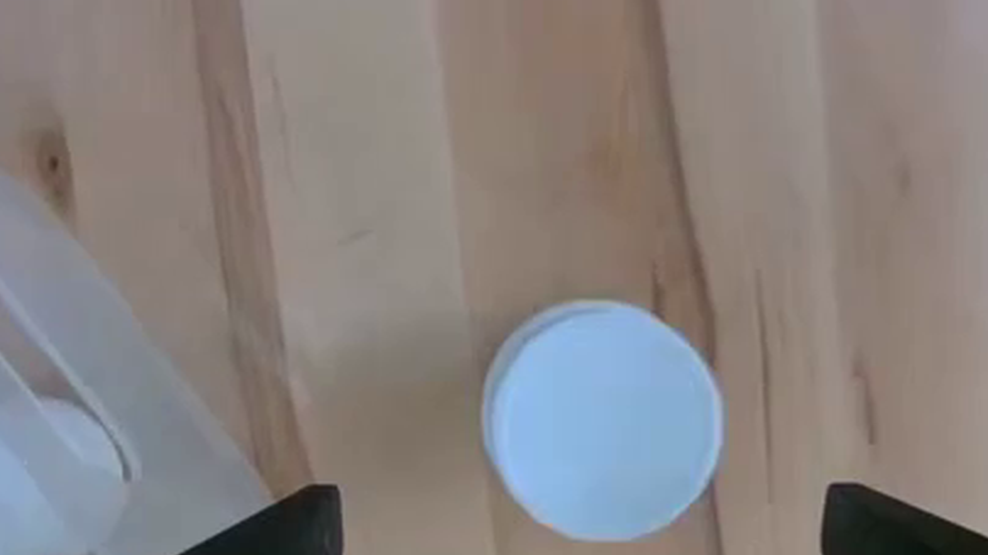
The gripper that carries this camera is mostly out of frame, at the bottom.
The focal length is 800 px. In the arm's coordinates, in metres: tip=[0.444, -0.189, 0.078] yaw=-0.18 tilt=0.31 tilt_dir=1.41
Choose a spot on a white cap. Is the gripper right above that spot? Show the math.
White cap: at (600, 392)
Going straight down, the gripper lands at: (595, 502)
Error right in the image ≈ 0.001 m
Error up in the image ≈ 0.017 m
Image right, in the arm's axes = (cos(yaw), sin(yaw)) = (cos(-0.18), sin(-0.18)) = (0.984, -0.179)
Image up, in the arm's axes = (-sin(yaw), cos(yaw)) = (0.179, 0.984)
Move = error right × image right + error up × image up = 0.001 × (0.984, -0.179) + 0.017 × (0.179, 0.984) = (0.004, 0.017) m
New position = tip + move = (0.444, -0.189) + (0.004, 0.017) = (0.448, -0.172) m
Length of the move = √(0.004² + 0.017²) = 0.017 m
Lined up (within 0.02 m)? 0.017 < 0.02, so yes
